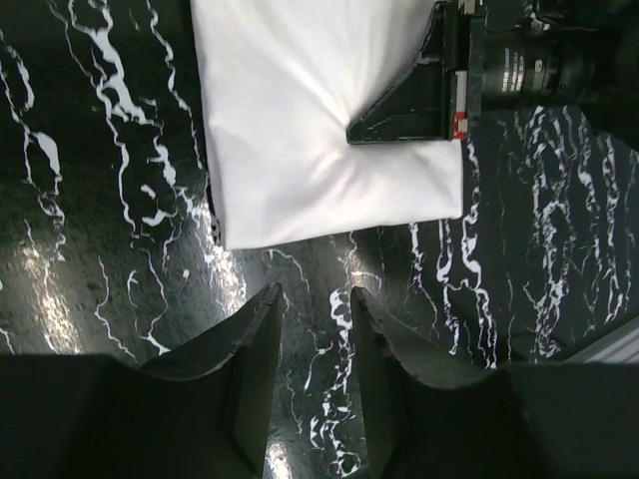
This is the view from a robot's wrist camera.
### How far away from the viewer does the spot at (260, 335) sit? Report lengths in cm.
Roughly 10.4 cm.

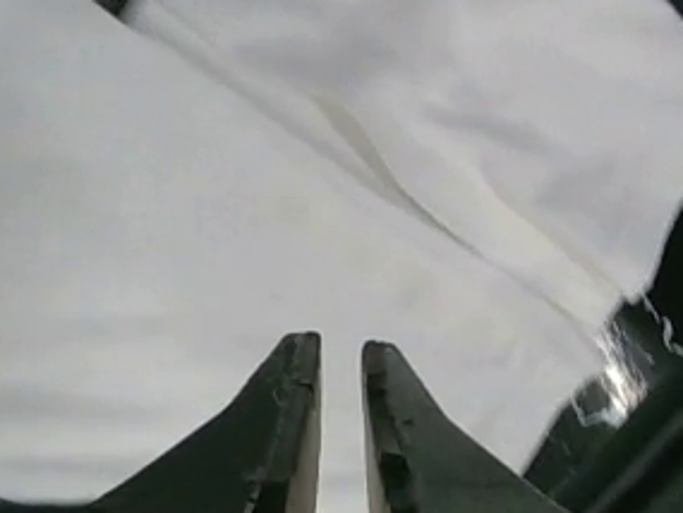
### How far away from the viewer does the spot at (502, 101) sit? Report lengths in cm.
Roughly 29.9 cm.

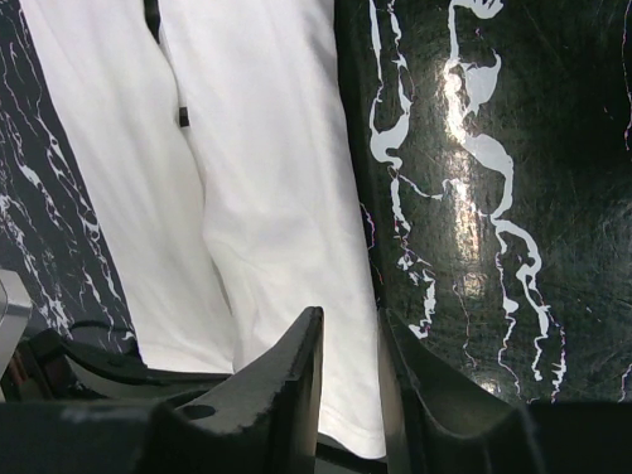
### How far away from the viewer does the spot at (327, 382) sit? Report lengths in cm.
Roughly 30.1 cm.

